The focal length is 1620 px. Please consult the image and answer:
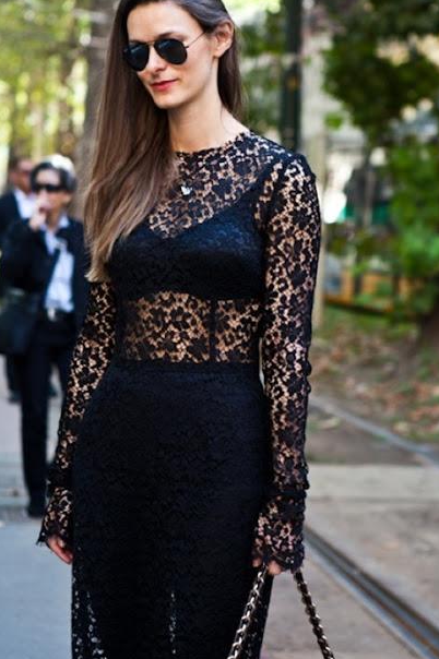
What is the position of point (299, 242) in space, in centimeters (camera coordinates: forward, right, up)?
(316, 16, 17)

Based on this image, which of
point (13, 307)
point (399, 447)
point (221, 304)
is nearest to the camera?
point (221, 304)

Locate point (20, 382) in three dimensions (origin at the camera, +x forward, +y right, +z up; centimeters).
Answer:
(846, -104, -28)

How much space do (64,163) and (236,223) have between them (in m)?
5.24

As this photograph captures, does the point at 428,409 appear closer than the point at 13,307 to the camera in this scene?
No

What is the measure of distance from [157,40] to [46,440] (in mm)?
5532

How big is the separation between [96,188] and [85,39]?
107 feet

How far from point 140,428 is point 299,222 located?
0.51 meters

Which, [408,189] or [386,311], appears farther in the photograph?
[386,311]

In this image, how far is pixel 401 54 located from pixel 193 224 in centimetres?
1400

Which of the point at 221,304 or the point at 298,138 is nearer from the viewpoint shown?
the point at 221,304

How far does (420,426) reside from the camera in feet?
41.8

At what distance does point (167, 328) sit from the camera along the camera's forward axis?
318cm

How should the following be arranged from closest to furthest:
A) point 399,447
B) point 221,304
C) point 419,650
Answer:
point 221,304 < point 419,650 < point 399,447

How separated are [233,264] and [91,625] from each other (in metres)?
0.84

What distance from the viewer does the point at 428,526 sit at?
8.52 m

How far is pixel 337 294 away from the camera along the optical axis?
25.0m

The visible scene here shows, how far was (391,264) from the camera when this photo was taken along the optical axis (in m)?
15.7

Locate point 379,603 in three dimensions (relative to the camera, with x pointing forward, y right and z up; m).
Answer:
(6.88, 0.68, -1.17)

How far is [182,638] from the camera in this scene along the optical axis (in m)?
3.19

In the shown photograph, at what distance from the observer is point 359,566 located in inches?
293

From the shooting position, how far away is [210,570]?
3.18 meters

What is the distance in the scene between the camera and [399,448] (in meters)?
11.6
